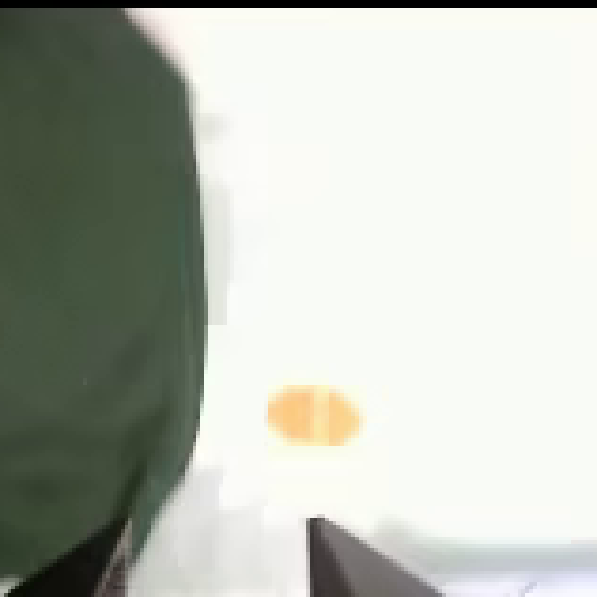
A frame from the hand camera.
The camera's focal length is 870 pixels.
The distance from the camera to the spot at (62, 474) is 383 millimeters.
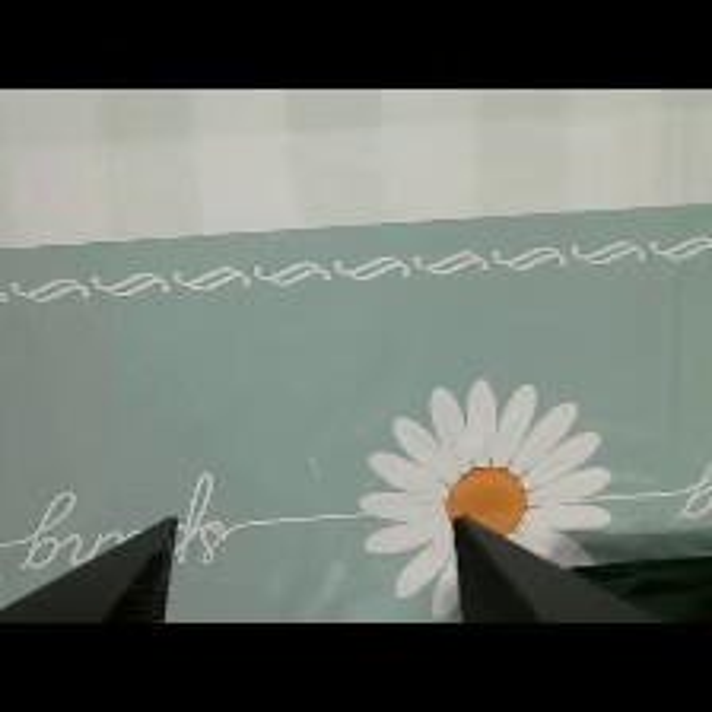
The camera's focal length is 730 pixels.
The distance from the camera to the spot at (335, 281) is 335 millimeters.
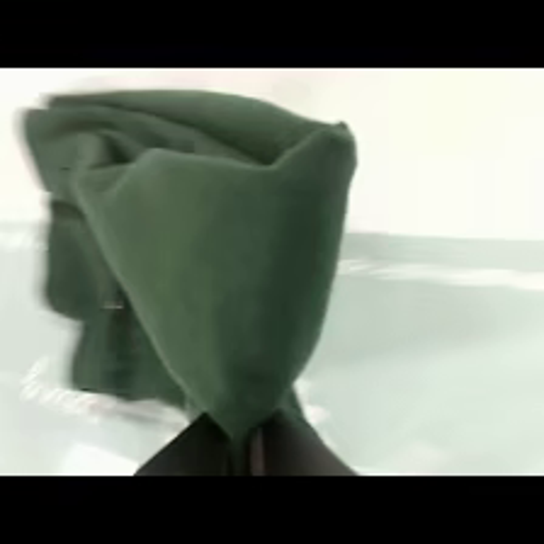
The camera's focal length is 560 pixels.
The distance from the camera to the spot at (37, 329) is 460 millimeters.
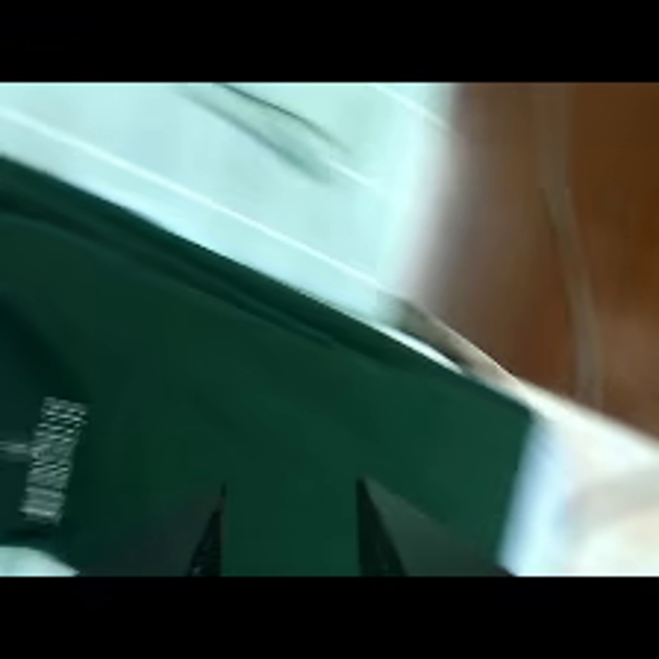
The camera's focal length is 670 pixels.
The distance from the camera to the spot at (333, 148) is 414 millimeters.
